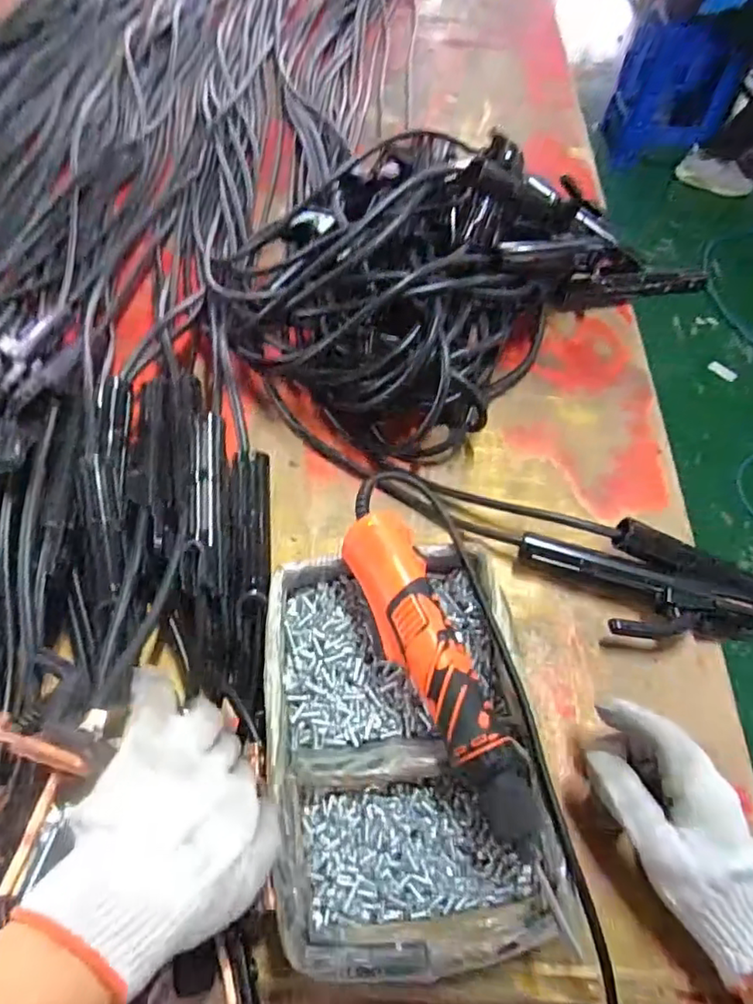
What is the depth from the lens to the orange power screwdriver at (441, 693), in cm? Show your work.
Opposite edges: (357, 517), (522, 848)
Physical size parallel to the image plane: about 25.3 cm
Size in the image = sqrt((522 - 357)^2 + (848 - 517)^2) = 370 px
Focal length: about 600 px
Depth = focal length * physical size / size in the image = 600 * 25.3 / 370 = 41.0 cm
